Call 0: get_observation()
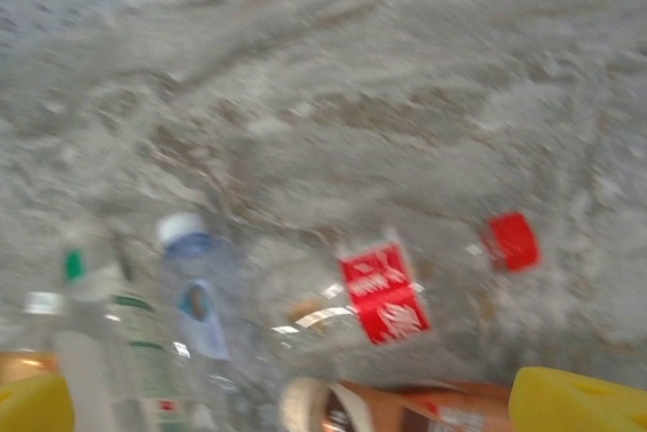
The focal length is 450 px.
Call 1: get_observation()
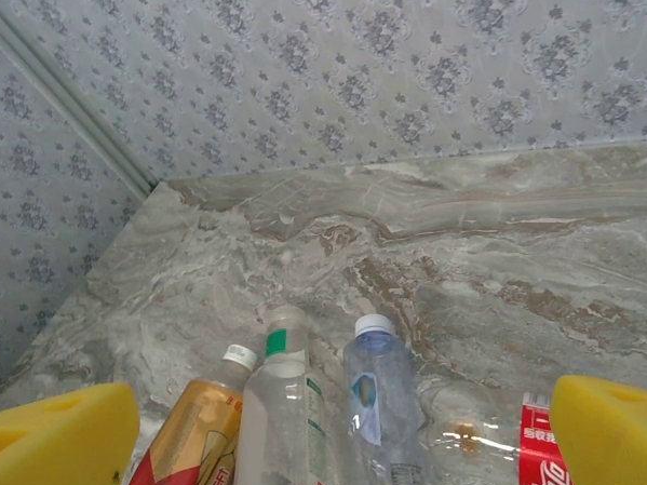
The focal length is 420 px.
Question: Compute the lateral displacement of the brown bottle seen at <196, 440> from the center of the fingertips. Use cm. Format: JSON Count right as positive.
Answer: {"right_cm": -11.2}

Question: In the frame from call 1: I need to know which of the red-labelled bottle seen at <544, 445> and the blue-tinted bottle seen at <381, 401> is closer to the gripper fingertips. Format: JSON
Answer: {"result": "red-labelled bottle"}

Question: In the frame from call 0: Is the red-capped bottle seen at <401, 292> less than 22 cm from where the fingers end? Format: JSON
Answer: {"result": true}

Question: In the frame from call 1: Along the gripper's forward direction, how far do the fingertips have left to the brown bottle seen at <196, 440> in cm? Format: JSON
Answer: {"result_cm": 16.1}

